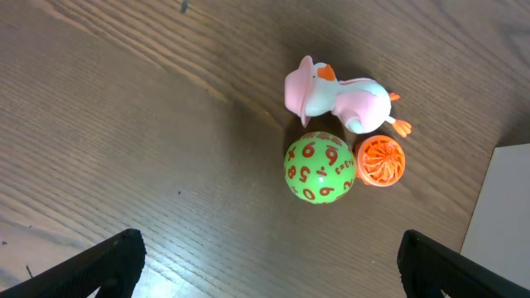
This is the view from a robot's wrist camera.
I need to know whether the green ball @ [320, 168] is narrow enough for fingers that open to 10 cm. Is it? Write 1 for yes and 0 for no. 1
To be placed on the green ball @ [320, 168], does the duck @ [334, 94] have to go down or up in the frame? Down
